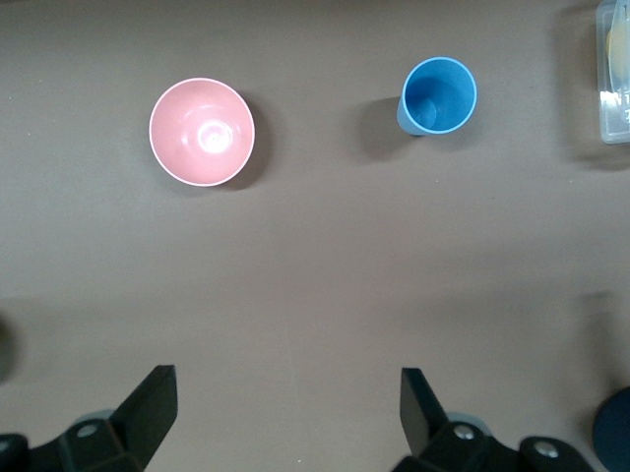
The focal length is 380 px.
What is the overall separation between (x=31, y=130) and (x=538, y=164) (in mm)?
720

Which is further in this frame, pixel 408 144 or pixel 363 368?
pixel 363 368

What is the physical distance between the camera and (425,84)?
479 millimetres

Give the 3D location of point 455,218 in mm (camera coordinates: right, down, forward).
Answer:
(195, -27, 539)

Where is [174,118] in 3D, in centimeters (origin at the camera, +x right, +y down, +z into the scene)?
(-18.9, -15.8, 50.2)

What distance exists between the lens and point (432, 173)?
1.747 feet

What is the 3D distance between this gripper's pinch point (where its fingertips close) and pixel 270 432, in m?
0.48

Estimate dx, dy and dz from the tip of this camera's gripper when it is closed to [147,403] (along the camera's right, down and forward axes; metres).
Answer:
(-0.045, -0.005, -0.040)

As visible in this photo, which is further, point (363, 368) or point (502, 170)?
point (363, 368)

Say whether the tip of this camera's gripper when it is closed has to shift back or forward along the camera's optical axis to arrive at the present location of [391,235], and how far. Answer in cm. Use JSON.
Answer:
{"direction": "forward", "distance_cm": 38.0}

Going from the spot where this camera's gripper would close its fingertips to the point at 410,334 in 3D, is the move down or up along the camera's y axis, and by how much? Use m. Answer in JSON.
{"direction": "down", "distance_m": 0.083}

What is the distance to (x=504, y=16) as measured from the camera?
0.51 m

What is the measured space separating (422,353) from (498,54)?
0.43 m

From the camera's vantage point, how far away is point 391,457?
1.905 ft

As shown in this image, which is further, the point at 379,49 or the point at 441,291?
the point at 441,291

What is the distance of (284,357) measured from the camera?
56.7cm

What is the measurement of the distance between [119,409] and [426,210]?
483mm

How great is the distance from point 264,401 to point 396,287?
264 millimetres

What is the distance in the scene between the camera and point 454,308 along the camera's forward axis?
553 millimetres

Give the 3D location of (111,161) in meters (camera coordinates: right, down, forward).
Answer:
(-0.294, -0.108, 0.541)

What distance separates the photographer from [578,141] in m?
0.52

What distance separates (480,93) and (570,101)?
12.4cm

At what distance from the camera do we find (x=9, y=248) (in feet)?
1.83

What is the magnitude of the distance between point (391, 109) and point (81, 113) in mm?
436

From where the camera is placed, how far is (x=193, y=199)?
54.4 cm
